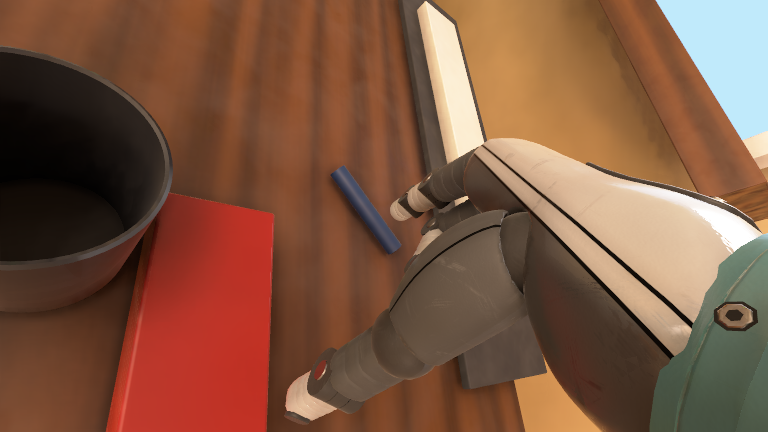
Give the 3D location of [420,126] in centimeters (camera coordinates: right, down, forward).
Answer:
(4.6, -11.2, 42.7)

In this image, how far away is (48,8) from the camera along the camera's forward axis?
210mm

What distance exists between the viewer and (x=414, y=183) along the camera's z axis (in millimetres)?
389

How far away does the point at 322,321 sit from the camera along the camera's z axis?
0.828 feet

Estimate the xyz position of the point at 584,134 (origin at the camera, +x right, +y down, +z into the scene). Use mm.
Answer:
(535, -217, 906)

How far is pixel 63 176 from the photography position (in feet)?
0.569

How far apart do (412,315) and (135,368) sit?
0.413 ft

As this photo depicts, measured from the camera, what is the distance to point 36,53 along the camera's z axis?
0.115 metres

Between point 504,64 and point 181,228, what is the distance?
4.008ft

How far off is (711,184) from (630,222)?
20.79 inches

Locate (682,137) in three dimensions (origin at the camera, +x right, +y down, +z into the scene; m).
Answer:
(0.407, -0.107, 0.464)

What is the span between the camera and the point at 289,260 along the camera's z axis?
25.3 centimetres

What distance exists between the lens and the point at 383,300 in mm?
297

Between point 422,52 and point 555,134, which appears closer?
point 422,52

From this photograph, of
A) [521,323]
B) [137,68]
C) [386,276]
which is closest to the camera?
[137,68]

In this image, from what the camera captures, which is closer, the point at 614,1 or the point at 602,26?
the point at 614,1

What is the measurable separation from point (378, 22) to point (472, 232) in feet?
1.552

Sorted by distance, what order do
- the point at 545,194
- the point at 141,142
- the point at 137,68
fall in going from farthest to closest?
the point at 137,68, the point at 141,142, the point at 545,194

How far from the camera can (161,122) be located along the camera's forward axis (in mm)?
229

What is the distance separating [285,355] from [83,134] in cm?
16.4

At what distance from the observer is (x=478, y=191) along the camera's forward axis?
11.2 centimetres

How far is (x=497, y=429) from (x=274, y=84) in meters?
0.388

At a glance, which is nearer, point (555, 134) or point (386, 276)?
point (386, 276)
